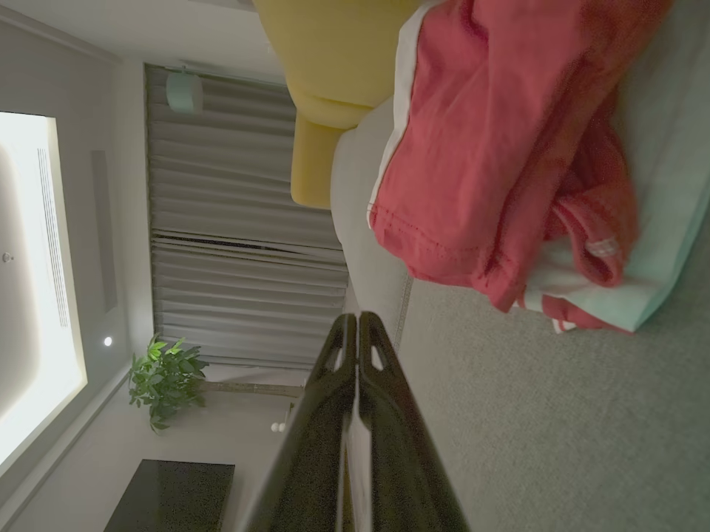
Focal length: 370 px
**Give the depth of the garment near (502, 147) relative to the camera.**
0.12 m

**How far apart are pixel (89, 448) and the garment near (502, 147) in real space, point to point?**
3.79 m

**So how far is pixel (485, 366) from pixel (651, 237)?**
0.12 m

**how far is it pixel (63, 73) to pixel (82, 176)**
0.77 m

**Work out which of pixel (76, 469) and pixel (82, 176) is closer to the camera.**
pixel (76, 469)

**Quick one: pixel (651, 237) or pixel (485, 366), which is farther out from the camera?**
pixel (485, 366)

